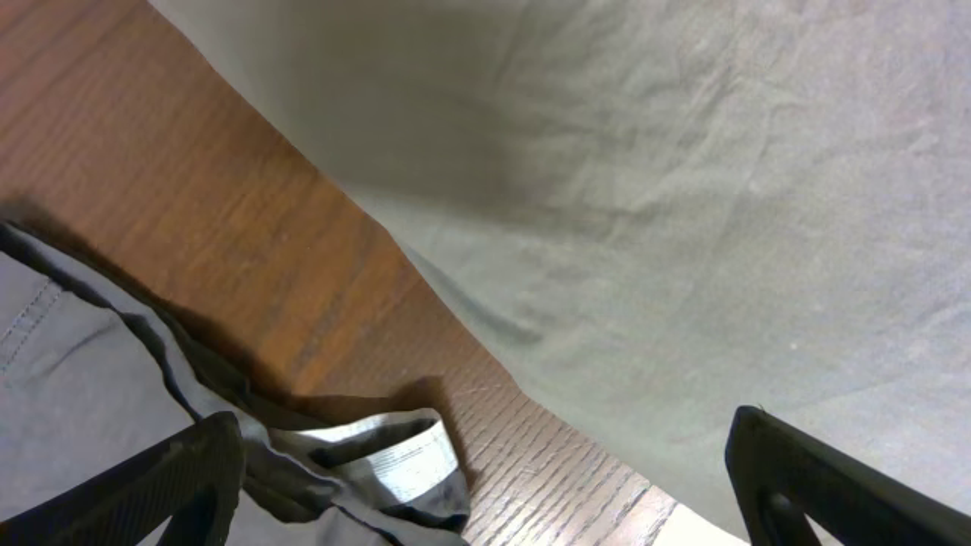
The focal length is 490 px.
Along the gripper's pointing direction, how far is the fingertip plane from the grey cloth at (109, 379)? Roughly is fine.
0.13 m.
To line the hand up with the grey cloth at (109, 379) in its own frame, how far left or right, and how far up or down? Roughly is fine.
Left 0.19 m and down 0.08 m.
